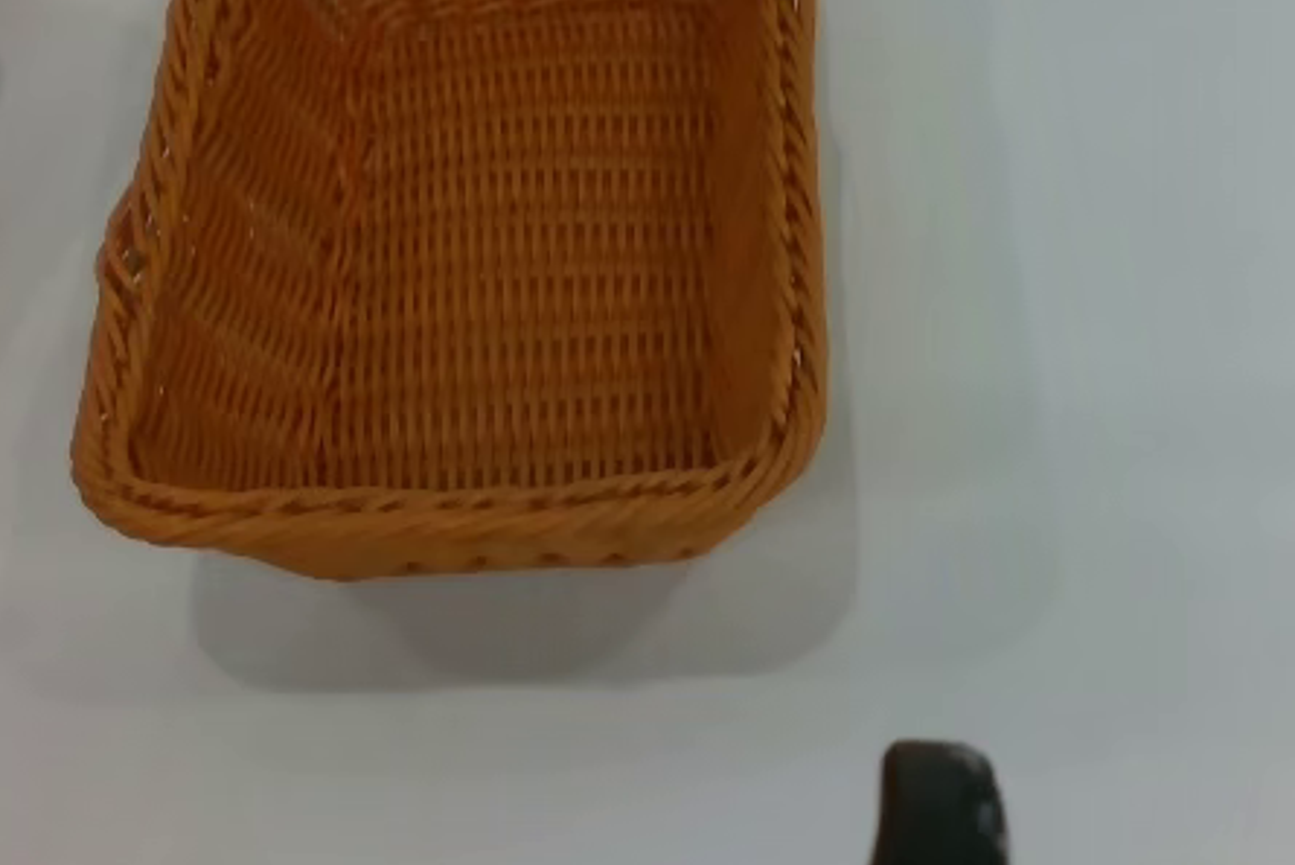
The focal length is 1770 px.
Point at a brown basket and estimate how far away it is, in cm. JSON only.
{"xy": [461, 257], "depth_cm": 58.6}
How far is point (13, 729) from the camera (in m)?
0.516
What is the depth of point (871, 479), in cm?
53.8
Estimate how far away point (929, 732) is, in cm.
49.5
